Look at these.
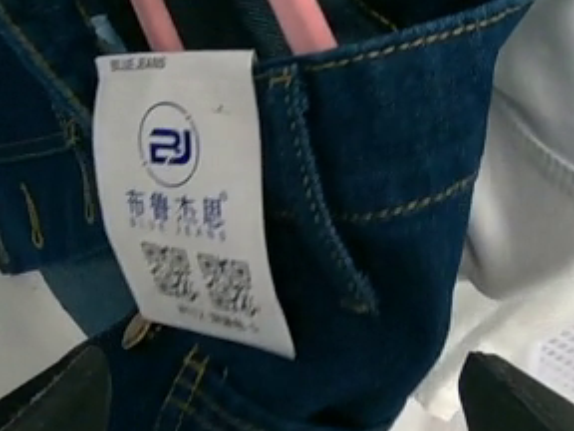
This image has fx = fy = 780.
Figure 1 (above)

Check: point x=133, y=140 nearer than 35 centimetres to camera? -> Yep.
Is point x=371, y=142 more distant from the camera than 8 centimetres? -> Yep.
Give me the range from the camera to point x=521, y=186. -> About 24.3 centimetres.
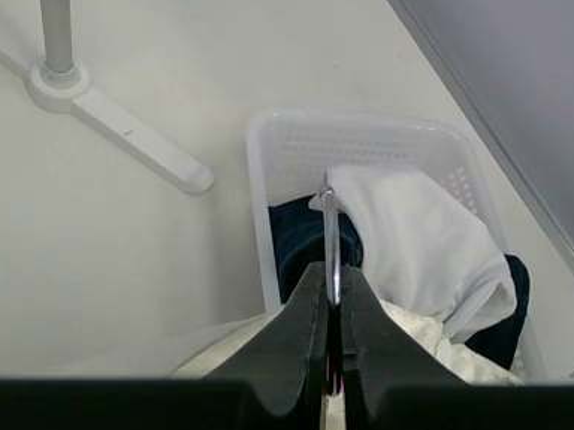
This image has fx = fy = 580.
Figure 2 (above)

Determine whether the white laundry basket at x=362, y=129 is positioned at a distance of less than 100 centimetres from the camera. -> Yep.
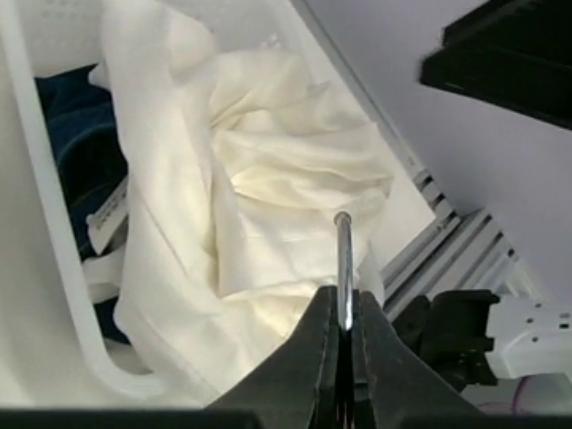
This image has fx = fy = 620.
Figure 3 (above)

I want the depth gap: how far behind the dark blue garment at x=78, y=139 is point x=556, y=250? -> About 41.0 centimetres.
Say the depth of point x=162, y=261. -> About 38.0 centimetres.
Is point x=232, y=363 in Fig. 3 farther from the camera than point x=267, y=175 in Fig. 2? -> Nope.
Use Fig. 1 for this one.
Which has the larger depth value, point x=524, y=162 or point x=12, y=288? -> Point x=12, y=288.
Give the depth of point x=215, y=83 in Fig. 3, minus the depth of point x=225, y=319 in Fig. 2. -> -15.7 centimetres.
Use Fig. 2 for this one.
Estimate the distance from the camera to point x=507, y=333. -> About 54.6 centimetres.
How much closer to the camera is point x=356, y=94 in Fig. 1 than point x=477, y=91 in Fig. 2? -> 74.0 centimetres.
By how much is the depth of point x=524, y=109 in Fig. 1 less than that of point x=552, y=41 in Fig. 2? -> 54.0 centimetres.
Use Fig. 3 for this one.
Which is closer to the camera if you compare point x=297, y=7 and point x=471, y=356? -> Point x=471, y=356.
